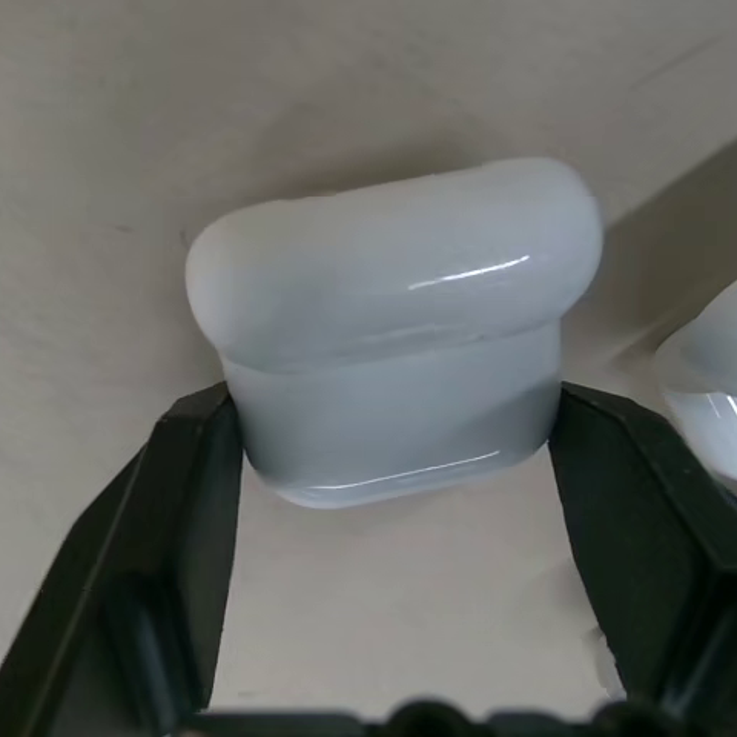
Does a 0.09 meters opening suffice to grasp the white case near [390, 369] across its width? yes
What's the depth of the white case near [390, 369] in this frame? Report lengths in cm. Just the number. 8
